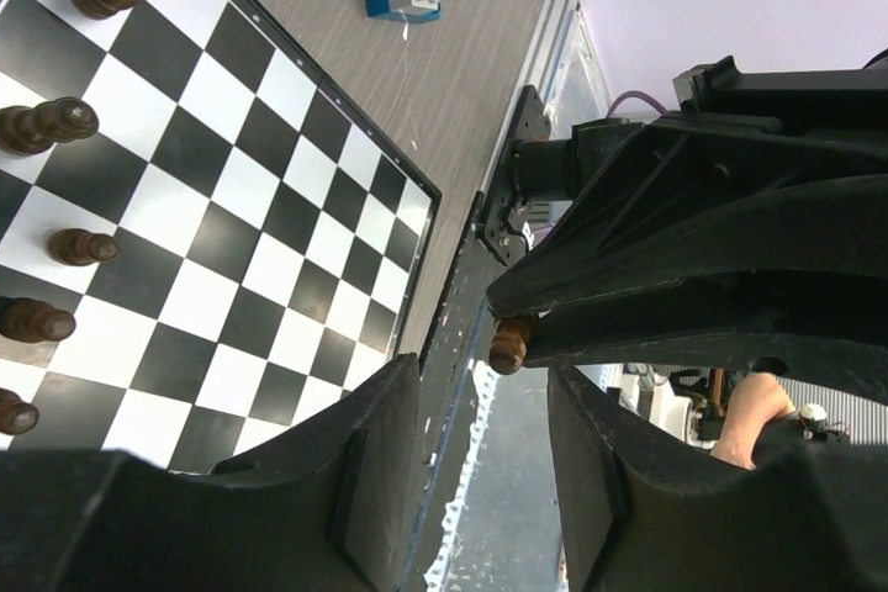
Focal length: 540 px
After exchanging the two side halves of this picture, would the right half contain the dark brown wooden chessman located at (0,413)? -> yes
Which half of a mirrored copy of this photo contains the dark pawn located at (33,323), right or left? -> right
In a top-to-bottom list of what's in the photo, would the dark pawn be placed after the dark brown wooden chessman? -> no
